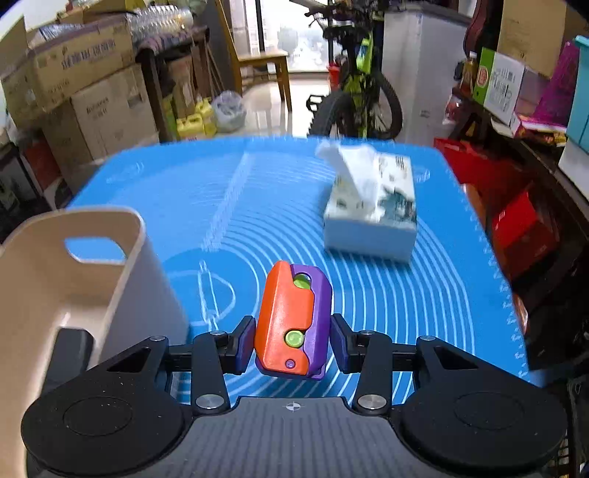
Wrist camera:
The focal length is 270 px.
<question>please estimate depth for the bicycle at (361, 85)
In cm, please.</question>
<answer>75 centimetres</answer>
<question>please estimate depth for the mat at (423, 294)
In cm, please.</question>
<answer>25 centimetres</answer>
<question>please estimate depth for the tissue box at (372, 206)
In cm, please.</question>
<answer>25 centimetres</answer>
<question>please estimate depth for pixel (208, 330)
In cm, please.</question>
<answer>24 centimetres</answer>
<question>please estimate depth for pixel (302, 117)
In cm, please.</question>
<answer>177 centimetres</answer>
